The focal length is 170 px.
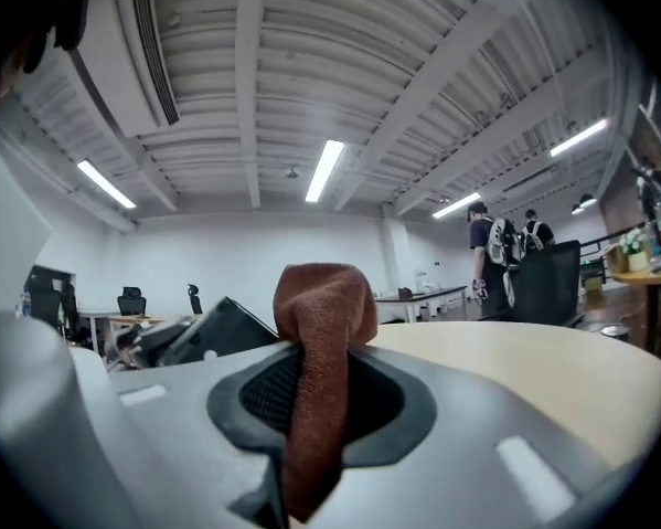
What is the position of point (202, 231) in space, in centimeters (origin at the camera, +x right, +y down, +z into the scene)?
(-259.1, -66.4, 282.0)

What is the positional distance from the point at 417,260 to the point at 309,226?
9.902 feet

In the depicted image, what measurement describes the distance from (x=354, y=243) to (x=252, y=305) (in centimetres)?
255.7

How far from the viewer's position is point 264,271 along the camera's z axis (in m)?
3.081

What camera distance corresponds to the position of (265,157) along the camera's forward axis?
2.231m

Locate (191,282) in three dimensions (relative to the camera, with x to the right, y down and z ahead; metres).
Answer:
(-2.645, 0.352, 2.597)

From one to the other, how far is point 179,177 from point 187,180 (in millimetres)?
167

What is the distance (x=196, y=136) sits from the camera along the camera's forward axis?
1.515m

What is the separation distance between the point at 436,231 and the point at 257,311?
541.9 centimetres

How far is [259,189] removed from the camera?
302.8 centimetres

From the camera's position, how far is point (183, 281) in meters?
2.546

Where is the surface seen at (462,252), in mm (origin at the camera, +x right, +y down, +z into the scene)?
(4535, -393, 4860)

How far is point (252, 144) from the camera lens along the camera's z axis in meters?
1.714

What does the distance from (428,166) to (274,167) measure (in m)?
2.893

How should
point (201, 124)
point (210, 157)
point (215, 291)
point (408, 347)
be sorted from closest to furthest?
point (408, 347), point (201, 124), point (210, 157), point (215, 291)

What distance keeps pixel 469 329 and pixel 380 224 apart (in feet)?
13.114

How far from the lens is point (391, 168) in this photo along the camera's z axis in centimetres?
280.1

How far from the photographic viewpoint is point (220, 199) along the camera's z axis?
2994 millimetres

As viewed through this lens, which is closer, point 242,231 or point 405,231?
point 242,231

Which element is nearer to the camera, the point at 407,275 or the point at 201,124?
the point at 201,124

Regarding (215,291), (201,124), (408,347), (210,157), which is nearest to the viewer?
(408,347)

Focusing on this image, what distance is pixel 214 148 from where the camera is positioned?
1825 mm

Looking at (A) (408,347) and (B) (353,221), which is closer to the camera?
(A) (408,347)
